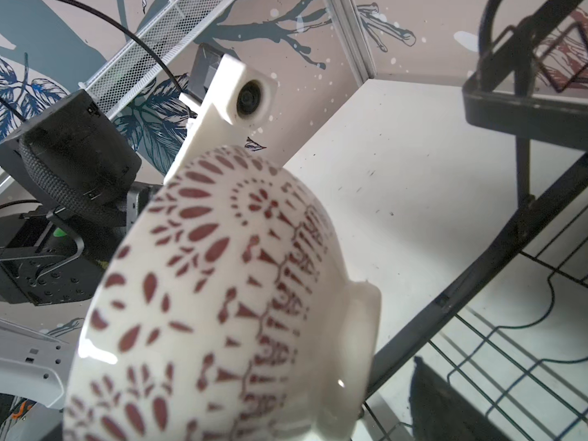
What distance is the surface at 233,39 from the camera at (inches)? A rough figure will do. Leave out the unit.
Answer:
23
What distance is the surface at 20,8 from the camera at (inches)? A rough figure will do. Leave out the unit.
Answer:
16
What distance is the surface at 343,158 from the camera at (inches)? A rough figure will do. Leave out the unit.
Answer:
23
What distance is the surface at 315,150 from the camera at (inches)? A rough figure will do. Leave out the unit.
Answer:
25
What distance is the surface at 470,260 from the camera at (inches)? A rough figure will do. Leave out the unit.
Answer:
13
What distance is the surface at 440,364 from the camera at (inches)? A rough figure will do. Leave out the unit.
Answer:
12
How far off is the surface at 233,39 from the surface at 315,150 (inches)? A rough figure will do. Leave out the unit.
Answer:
11
